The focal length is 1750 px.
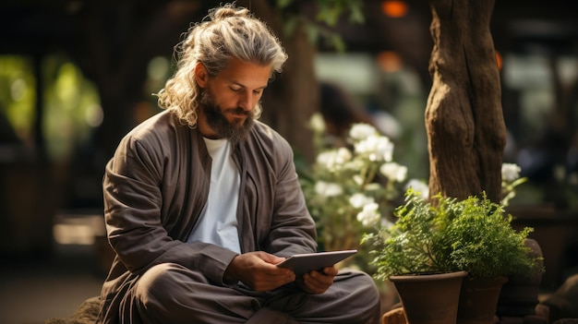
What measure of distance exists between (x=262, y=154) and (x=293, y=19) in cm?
491

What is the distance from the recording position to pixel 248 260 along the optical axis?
6.46 meters

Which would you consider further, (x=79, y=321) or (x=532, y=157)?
(x=532, y=157)

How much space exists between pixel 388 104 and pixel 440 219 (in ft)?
93.7

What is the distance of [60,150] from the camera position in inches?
1901

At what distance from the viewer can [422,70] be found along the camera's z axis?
65.7 ft

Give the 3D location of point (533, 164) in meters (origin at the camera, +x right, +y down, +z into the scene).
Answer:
(3.47, 0.04, 24.88)

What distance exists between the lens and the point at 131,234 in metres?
6.50

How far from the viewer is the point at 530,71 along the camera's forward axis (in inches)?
1349

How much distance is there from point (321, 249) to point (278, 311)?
141 inches

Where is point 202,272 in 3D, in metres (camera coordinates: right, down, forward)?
(-0.32, 0.41, 6.53)

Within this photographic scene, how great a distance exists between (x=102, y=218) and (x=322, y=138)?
27.0 feet

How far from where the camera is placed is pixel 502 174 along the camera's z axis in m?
8.72

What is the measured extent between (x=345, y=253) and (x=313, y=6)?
30.6 feet

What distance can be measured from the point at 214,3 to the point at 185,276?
755 cm

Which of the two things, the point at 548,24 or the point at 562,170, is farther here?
the point at 548,24

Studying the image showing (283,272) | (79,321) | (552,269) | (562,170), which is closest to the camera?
(283,272)

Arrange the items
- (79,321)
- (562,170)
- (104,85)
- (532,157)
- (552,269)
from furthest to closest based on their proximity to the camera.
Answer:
1. (532,157)
2. (104,85)
3. (562,170)
4. (552,269)
5. (79,321)

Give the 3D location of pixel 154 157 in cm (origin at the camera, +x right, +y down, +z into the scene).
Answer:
(-51, -2, 671)

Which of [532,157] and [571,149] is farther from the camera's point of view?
[532,157]

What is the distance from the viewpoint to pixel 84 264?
18.9 meters

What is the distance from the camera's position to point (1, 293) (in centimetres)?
1479

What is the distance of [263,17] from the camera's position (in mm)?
11546
